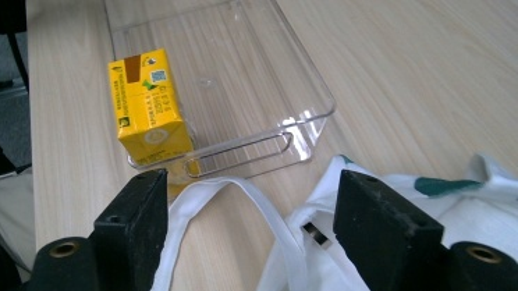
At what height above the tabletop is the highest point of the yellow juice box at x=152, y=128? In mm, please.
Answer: 116
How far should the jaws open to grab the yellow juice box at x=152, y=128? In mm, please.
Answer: 37
